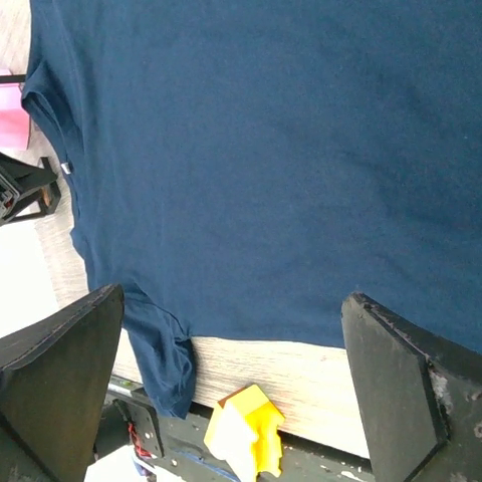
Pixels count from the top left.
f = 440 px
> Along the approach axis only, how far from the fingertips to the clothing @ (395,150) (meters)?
0.093
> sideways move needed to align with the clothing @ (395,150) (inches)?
3.2 right
